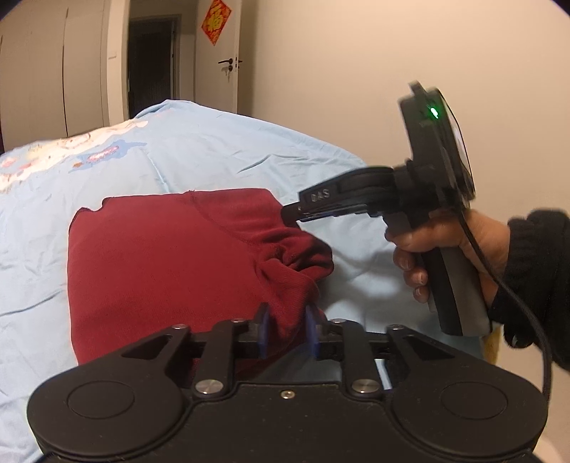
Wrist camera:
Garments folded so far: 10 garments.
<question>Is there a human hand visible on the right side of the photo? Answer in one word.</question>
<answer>Yes</answer>
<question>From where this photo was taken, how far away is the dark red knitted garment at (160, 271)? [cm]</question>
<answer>Roughly 20.1 centimeters.</answer>
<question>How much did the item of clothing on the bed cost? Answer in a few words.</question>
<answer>Can't tell from the photo.</answer>
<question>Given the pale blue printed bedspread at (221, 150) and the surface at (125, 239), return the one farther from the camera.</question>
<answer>The pale blue printed bedspread at (221, 150).</answer>
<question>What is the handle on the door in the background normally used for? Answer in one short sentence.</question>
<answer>It is used to open and close the door.</answer>
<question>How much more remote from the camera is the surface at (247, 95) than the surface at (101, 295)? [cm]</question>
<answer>Roughly 227.4 centimeters.</answer>
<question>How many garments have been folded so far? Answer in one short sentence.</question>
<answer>10 garments have been folded so far.</answer>
